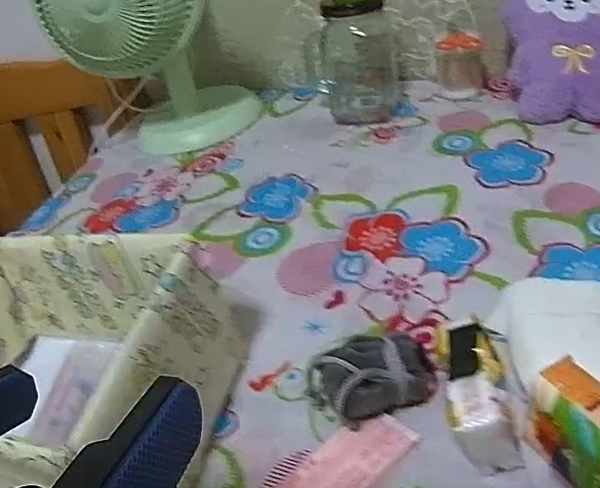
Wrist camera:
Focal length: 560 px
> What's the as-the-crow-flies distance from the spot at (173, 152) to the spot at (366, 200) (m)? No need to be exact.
0.29 meters
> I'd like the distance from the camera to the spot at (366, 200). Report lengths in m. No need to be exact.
0.48 meters
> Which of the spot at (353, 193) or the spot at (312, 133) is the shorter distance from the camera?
The spot at (353, 193)
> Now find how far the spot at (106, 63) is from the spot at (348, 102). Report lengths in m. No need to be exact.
0.28 meters
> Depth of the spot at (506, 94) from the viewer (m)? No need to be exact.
0.61 meters
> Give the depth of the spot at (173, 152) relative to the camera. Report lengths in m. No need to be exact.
0.66 meters
